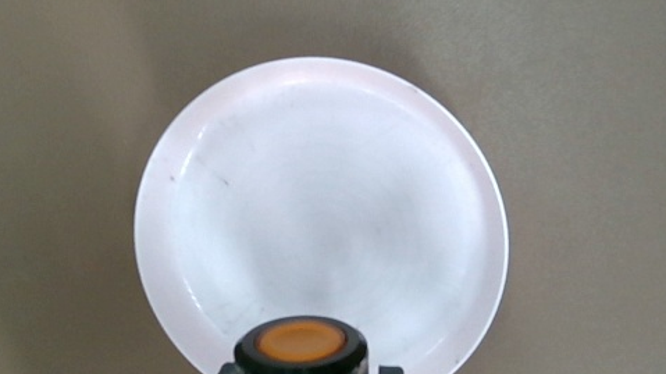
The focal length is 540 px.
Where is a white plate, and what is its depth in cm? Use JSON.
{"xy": [312, 187], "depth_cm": 26.9}
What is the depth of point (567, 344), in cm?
27.6
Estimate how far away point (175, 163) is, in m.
0.27
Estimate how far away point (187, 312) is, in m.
0.28
